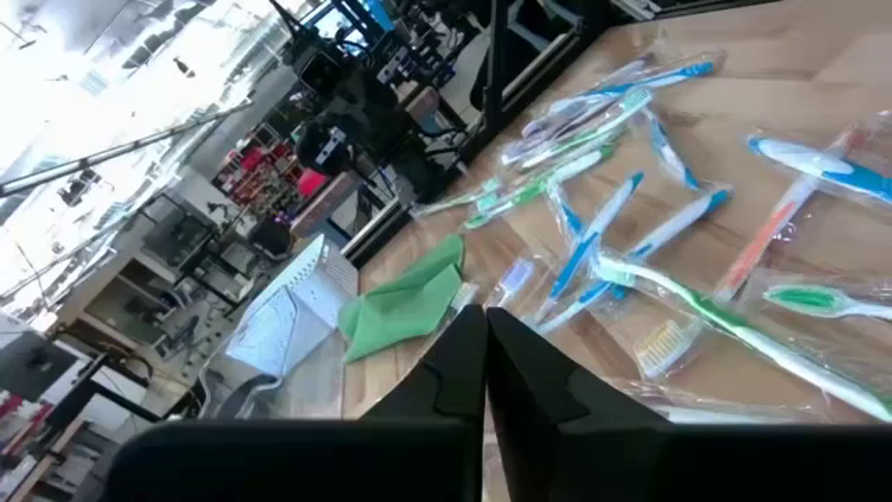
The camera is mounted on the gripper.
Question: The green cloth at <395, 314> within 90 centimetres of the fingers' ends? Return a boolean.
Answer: True

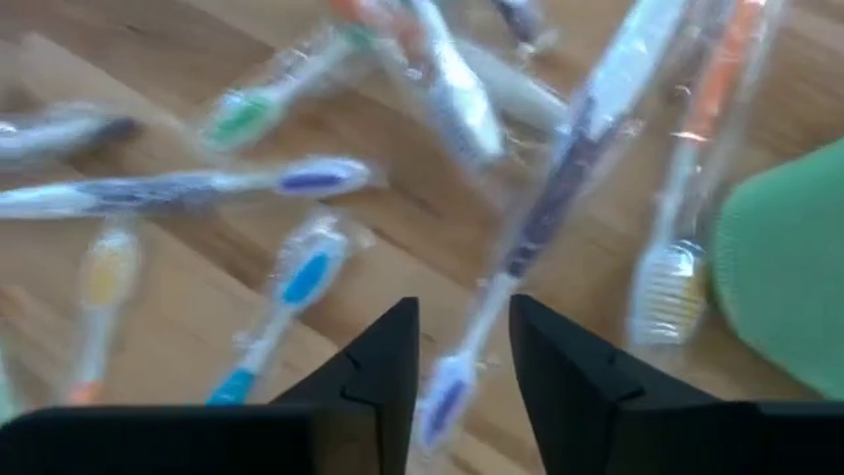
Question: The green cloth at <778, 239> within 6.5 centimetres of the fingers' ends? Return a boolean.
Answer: False

